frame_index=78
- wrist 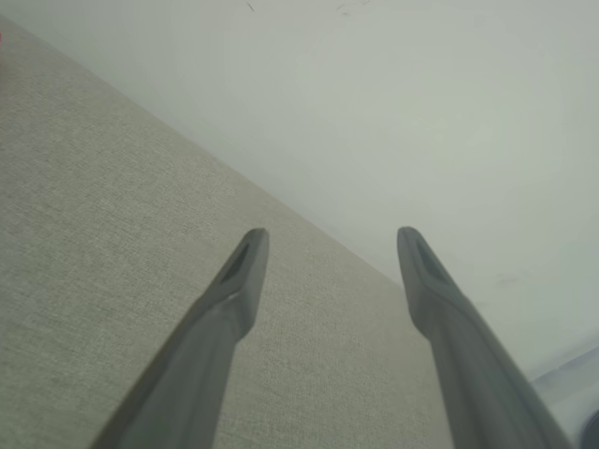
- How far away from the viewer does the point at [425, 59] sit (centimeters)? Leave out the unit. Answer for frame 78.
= 52.2
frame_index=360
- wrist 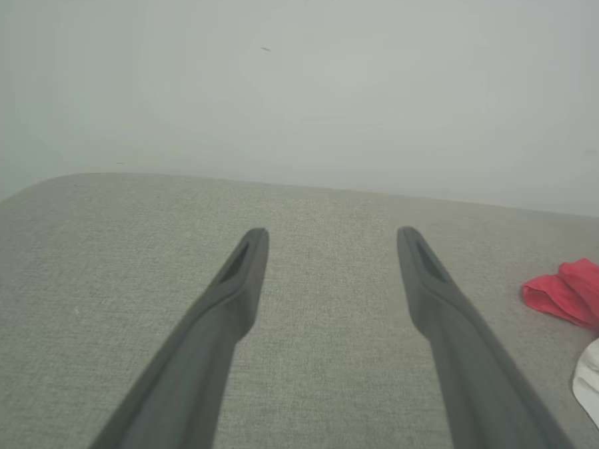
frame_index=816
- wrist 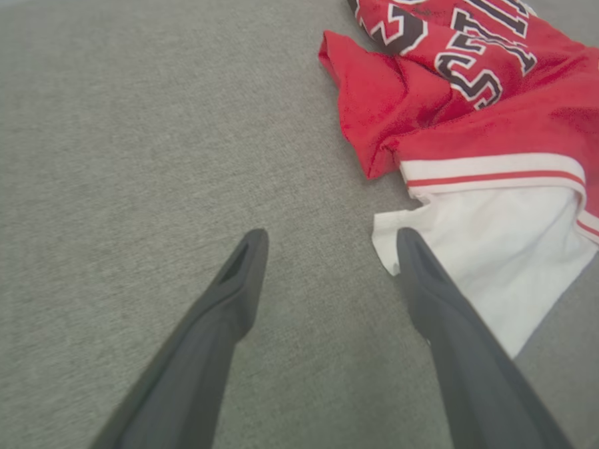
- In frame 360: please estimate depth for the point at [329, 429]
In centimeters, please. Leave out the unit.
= 19.6
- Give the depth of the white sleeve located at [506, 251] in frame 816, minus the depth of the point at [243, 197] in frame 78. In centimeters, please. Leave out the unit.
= -27.4
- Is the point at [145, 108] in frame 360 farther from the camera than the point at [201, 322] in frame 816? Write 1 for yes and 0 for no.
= 1
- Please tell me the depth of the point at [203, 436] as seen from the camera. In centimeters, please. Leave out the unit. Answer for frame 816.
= 6.5
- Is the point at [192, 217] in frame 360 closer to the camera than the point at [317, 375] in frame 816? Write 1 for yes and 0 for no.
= 0
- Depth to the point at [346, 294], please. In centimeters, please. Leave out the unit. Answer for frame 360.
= 28.2
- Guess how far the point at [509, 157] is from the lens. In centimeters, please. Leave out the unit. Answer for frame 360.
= 59.2
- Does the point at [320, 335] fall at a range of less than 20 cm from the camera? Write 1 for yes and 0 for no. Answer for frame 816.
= 1
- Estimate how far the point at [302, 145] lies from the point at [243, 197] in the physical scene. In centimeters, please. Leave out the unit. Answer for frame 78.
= 22.8
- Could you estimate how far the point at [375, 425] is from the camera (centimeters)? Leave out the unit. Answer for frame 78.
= 29.2
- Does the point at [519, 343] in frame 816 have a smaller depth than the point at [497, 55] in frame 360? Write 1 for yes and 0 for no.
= 1
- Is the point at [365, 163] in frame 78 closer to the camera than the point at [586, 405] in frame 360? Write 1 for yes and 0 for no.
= 0
